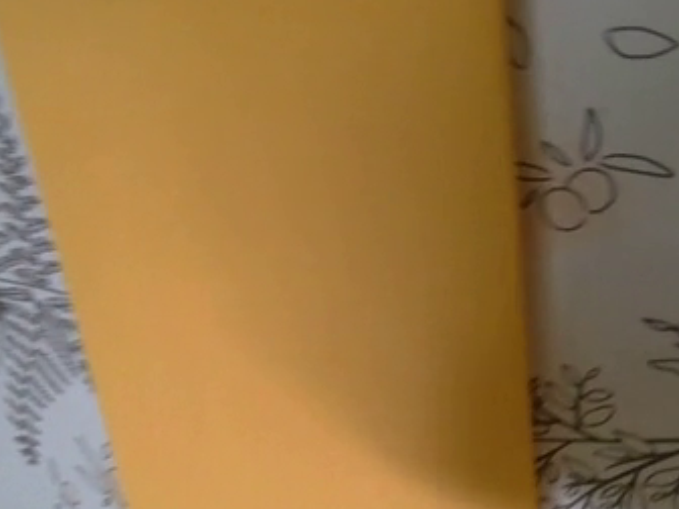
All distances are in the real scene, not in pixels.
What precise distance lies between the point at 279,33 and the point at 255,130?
0.045 ft

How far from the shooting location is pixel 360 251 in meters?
0.103

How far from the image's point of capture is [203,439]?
0.139 m

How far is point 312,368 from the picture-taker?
11.6 centimetres

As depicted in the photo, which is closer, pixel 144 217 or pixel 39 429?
pixel 144 217

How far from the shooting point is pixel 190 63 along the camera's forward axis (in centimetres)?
11.0

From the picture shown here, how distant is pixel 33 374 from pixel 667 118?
0.465ft

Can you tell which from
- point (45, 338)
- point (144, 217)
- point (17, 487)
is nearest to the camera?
point (144, 217)

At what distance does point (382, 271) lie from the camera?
102mm

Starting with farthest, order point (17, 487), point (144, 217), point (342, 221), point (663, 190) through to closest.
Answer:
point (17, 487), point (144, 217), point (342, 221), point (663, 190)

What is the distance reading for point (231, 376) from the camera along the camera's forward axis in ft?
0.421

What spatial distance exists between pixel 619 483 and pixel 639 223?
0.108ft

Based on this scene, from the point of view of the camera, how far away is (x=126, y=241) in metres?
0.133

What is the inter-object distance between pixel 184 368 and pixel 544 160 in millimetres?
75

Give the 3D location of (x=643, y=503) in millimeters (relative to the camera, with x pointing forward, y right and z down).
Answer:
(93, 36, 30)

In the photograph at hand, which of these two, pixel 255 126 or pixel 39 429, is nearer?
pixel 255 126

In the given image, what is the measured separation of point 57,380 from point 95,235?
0.045 metres

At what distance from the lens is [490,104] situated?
0.286 ft

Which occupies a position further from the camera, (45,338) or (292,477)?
(45,338)

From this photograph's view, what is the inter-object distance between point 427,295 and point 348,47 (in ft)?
0.104

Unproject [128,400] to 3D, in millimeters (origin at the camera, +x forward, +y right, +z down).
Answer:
(150, -41, 28)

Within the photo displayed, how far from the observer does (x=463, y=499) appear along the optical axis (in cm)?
10.8

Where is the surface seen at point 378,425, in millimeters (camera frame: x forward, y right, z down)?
(112, 6, 24)
